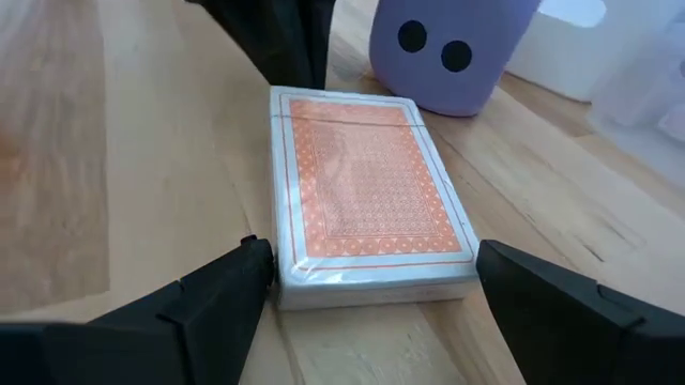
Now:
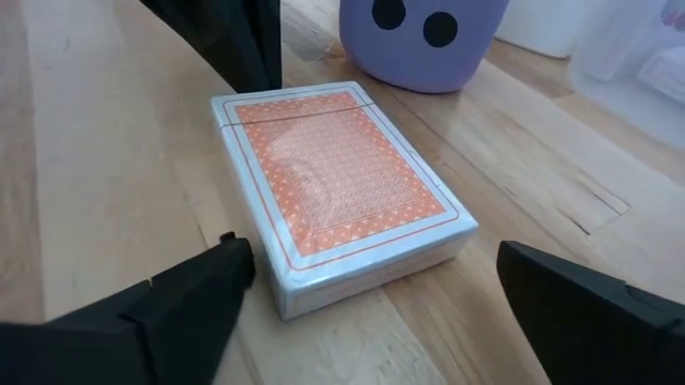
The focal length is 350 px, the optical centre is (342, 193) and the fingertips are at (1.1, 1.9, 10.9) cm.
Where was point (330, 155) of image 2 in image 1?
[365, 167]
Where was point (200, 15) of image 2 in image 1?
[259, 24]
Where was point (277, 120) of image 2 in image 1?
[324, 120]
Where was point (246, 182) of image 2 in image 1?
[279, 173]
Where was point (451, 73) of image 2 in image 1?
[466, 98]
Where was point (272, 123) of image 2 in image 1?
[319, 122]
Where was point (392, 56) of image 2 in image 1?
[414, 77]
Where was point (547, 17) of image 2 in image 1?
[569, 63]
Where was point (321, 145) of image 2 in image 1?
[359, 155]
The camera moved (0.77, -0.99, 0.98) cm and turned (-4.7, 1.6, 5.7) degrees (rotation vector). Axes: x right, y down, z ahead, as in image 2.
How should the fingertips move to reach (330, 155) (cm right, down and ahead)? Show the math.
Match in image 1: (365, 167)
Lens distortion: small
With the camera's turn undone = (365, 167) rotated by (4.7, -1.6, -5.7) degrees = (351, 136)
Shift in x = 351 − 330 = 21 px
Pixels from centre = 351 − 342 = 9 px
Depth = (focal length × move right − pixels from centre × move ahead) / shift = (350 × 0.77 − 9 × 0.98) / 21 = (269.5 − 8.82) / 21 = 260.68 / 21 = 12.4 cm
Right of the camera = (x − centre x) × depth / focal length = (330 − 342) × 12.4 / 350 = -0.4 cm
Down from the camera = (y − centre y) × depth / focal length = (155 − 193) × 12.4 / 350 = -1.3 cm
From the fingertips = (right, down, depth) − fingertips = (-0.4, -1.3, 12.4) − (1.1, 1.9, 10.9) = (-1.5, -3.2, 1.5) cm
Between the fingers? no
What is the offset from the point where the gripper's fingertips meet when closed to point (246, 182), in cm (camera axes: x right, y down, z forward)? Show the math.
Match in image 1: (279, 173)
Lens distortion: small
With the camera's turn undone = (279, 173) rotated by (4.7, -1.6, -5.7) degrees = (265, 151)
Shift in y = 151 − 182 = -31 px
Pixels from centre = 151 − 193 = -42 px
Depth = (focal length × move down − pixels from centre × move ahead) / shift = (350 × (-0.99) − (-42) × 0.98) / (-31) = (-346.5 − (-41.16)) / (-31) = -305.34 / (-31) = 9.8 cm
Right of the camera = (x − centre x) × depth / focal length = (246 − 342) × 9.8 / 350 = -2.7 cm
Down from the camera = (y − centre y) × depth / focal length = (182 − 193) × 9.8 / 350 = -0.3 cm
From the fingertips = (right, down, depth) − fingertips = (-2.7, -0.3, 9.8) − (1.1, 1.9, 10.9) = (-3.8, -2.2, -1.1) cm
Between the fingers? no
